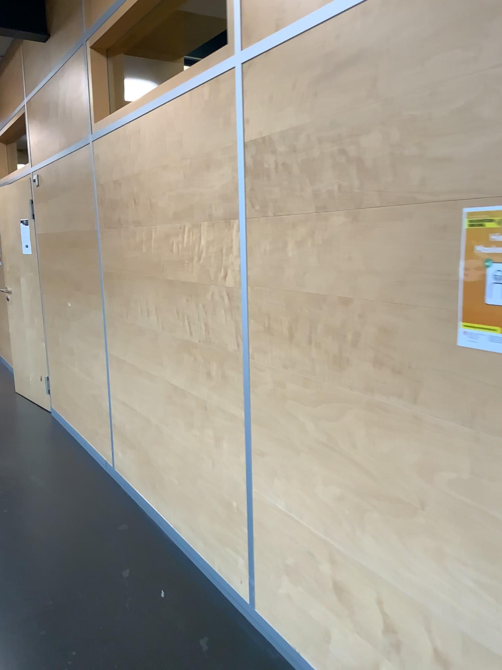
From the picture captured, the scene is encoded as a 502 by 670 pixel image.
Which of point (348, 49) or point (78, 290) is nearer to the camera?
point (348, 49)

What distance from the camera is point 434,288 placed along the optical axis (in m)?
1.27

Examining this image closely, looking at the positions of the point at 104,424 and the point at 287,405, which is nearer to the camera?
the point at 287,405

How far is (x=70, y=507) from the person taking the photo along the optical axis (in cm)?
312

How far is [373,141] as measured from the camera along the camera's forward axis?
54.4 inches

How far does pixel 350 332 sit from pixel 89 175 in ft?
8.29

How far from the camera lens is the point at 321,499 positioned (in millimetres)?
1722

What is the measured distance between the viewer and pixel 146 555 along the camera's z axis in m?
2.62

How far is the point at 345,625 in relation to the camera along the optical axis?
5.48ft

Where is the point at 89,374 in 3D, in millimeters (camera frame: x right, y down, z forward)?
(-1119, 324, 3854)

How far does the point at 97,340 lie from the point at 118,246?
31.3 inches

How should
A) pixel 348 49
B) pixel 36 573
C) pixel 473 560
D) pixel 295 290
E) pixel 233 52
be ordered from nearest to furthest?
pixel 473 560
pixel 348 49
pixel 295 290
pixel 233 52
pixel 36 573

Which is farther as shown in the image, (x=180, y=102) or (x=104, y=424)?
(x=104, y=424)

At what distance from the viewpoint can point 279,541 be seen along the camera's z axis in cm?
197

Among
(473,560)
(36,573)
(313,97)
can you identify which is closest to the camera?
(473,560)

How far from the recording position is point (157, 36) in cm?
296

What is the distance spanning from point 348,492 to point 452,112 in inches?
40.9

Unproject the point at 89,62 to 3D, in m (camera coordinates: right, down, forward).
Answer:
(-0.89, -1.47, 3.08)

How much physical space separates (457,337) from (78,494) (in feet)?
8.87

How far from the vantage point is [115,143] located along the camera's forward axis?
3002 millimetres

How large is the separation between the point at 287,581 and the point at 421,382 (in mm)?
1008

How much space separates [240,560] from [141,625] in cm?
45

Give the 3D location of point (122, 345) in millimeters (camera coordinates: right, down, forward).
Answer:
(-732, 103, 3195)
